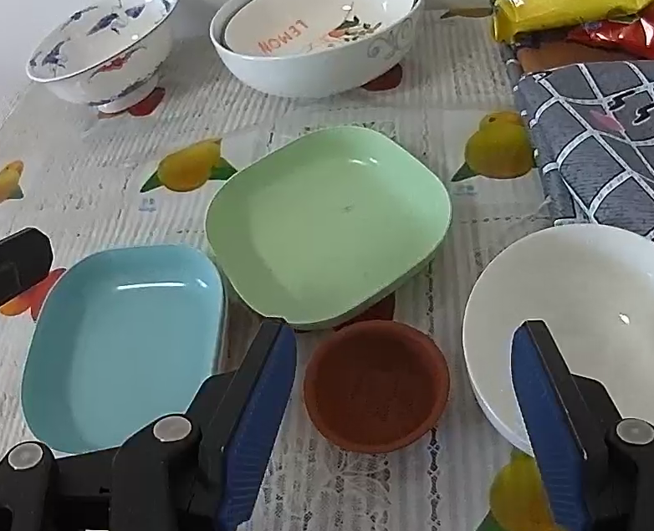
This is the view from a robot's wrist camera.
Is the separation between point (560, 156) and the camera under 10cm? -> no
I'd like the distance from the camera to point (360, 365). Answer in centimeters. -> About 26.7cm.
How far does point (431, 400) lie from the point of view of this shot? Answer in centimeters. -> Estimated at 24.2cm.
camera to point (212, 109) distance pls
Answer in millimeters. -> Approximately 462mm.
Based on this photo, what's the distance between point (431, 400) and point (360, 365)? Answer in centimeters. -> roughly 4.3cm
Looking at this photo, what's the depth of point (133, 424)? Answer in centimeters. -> Approximately 28.6cm.
